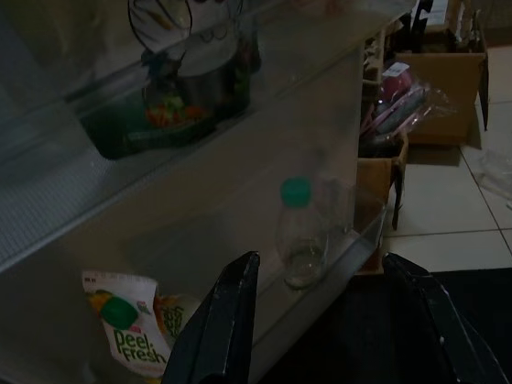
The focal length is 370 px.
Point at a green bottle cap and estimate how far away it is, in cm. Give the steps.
Location: (297, 192)
Edge pixels: (280, 192), (310, 192)
Apparent span = 310 - 280 = 30 px
Real span ≈ 3.1 cm
Distance = focal length * real span / apparent span = 370 * 3.1 / 30 = 38.2 cm
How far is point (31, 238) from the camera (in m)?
0.18
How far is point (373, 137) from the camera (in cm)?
80.2
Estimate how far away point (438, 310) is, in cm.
8.0
